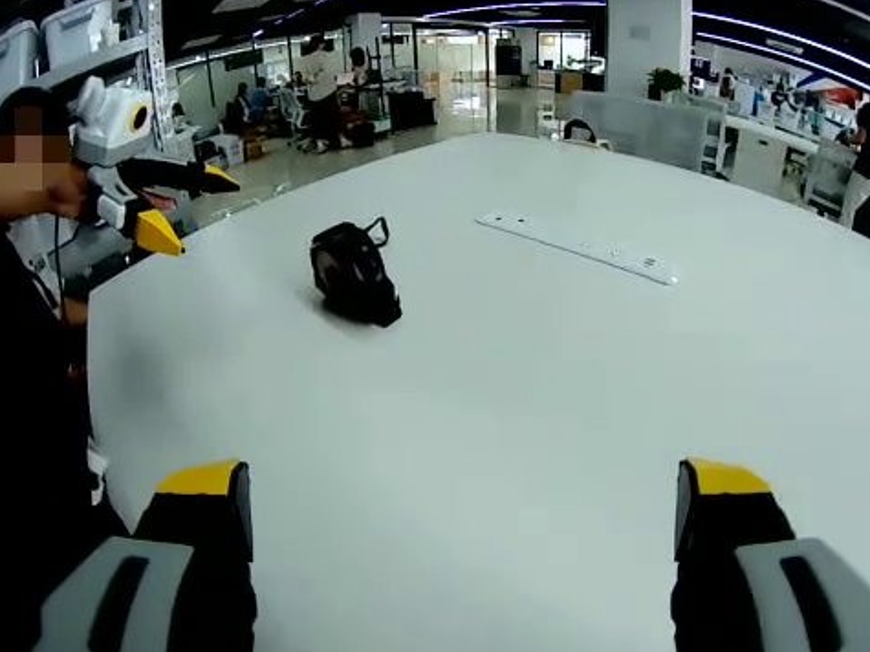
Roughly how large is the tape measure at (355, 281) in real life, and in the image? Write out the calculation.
Actual size ≈ 10.0 cm
Edges: (346, 221), (361, 321)
Apparent size = sqrt((361 - 346)^2 + (321 - 221)^2) = 101 px
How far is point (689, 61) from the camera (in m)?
3.808
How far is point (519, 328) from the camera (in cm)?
36.1
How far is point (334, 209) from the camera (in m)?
0.645
